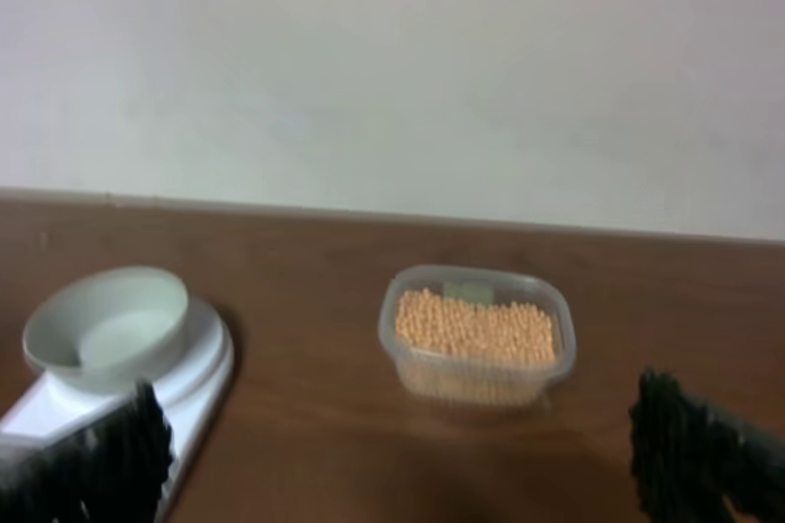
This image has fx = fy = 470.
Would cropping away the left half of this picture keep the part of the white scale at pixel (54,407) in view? no
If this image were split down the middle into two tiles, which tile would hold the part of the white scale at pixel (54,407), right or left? left
